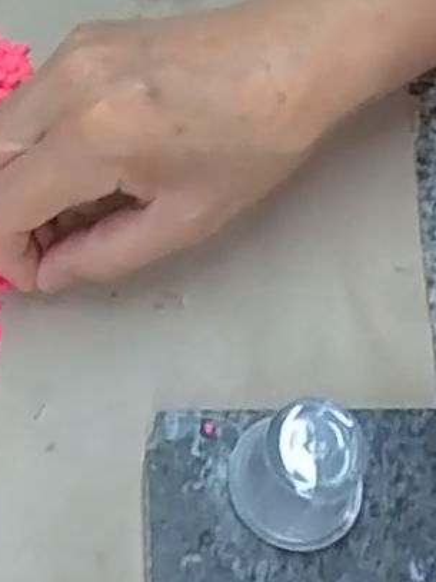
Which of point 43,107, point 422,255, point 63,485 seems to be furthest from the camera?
point 422,255

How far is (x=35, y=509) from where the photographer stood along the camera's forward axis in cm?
28.7

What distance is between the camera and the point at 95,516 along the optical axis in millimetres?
288

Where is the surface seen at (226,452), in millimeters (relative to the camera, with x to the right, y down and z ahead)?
(2, 48, 280)

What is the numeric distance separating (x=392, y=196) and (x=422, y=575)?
140 mm

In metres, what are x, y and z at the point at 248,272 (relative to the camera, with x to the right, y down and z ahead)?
(0.010, -0.007, 0.322)

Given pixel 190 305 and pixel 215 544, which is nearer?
pixel 215 544

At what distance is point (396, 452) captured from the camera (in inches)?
11.25

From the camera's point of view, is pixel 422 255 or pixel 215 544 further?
pixel 422 255

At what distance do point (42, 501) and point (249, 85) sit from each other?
5.77 inches

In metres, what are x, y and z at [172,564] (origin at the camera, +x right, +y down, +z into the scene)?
(-0.014, 0.077, 0.265)

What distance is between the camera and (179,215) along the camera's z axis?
281mm

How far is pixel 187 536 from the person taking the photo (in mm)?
269

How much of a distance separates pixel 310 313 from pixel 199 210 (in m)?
0.06

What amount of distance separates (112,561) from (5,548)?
0.03 metres

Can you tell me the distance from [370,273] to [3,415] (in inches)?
5.45

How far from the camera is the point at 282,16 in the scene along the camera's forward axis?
28.7 cm

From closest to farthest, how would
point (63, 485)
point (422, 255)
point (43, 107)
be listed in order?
1. point (43, 107)
2. point (63, 485)
3. point (422, 255)

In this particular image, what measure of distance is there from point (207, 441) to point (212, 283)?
0.206 feet

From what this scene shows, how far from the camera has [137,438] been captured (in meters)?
0.30

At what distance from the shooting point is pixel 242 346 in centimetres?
31.6

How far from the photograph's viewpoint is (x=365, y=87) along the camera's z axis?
28.8 centimetres
